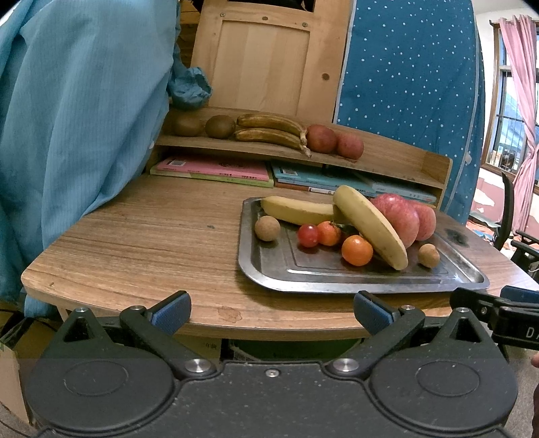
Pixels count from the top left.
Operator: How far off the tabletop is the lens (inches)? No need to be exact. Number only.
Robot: 5
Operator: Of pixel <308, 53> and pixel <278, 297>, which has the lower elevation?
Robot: pixel <278, 297>
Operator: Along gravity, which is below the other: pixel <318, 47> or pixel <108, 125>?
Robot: pixel <108, 125>
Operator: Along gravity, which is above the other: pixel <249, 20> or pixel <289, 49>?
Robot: pixel <249, 20>
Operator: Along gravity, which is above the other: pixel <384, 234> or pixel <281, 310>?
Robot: pixel <384, 234>
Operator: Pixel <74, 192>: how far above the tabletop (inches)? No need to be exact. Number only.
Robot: 1
